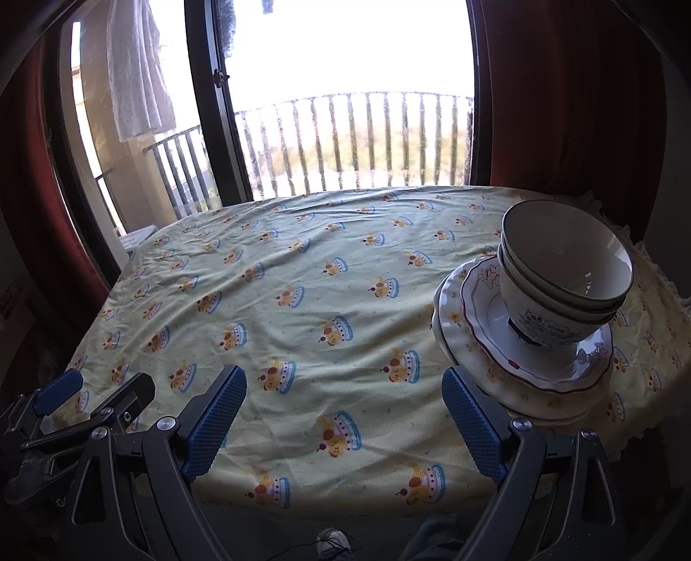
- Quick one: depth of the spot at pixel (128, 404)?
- 9.6 cm
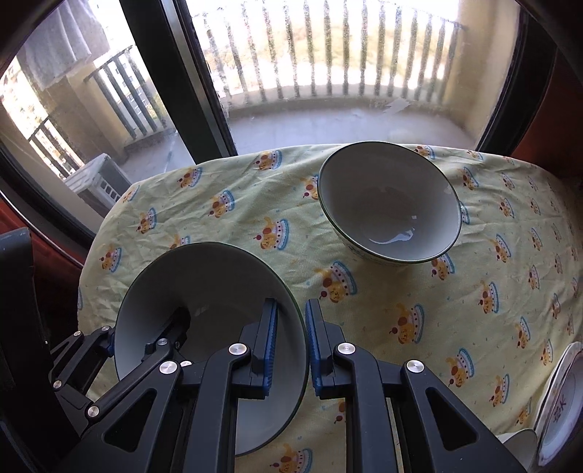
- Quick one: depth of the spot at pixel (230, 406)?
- 5.4 cm
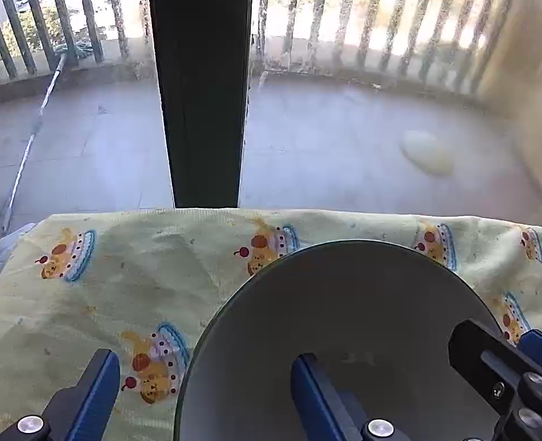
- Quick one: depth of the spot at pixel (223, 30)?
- 23.8 cm
